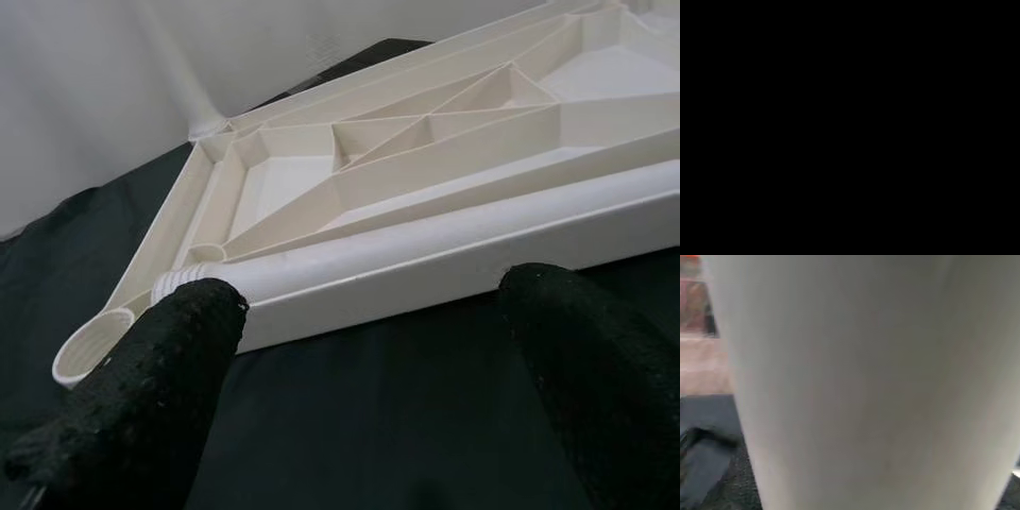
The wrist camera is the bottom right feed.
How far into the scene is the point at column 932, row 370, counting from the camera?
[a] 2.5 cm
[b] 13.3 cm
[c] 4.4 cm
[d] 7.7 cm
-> c
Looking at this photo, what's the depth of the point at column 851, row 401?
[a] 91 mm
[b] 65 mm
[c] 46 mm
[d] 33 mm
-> c
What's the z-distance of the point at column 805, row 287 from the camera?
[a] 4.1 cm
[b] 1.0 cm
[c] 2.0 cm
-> a
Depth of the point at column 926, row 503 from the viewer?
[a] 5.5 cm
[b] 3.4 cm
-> a
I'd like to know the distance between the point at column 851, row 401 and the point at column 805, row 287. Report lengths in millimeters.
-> 16 mm
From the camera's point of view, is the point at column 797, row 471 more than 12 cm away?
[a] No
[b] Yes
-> a
